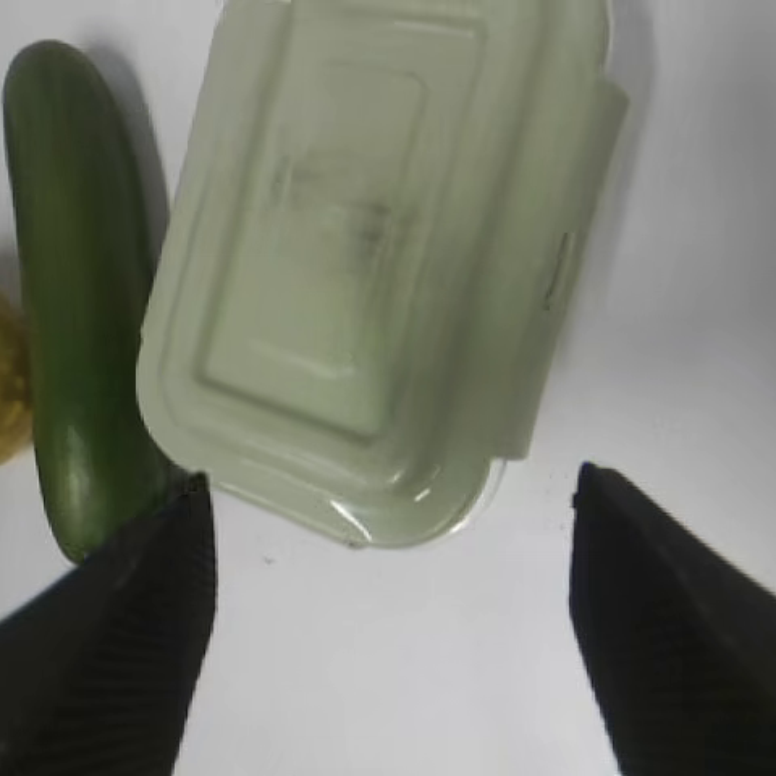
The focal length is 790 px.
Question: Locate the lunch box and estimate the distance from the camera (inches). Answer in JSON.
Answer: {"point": [362, 244], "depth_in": 7.5}

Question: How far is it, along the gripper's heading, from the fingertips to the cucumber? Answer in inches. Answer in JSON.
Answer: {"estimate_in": 5.8}

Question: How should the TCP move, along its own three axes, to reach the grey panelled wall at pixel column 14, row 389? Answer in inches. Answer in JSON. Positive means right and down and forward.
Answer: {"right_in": null, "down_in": null, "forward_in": null}

